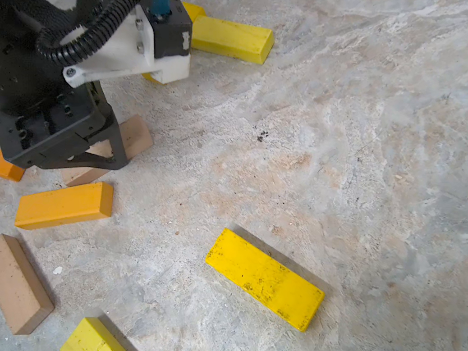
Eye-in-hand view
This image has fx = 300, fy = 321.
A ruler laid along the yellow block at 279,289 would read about 91 mm.
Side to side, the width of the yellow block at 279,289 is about 29 mm.
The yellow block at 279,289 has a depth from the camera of 221 mm.
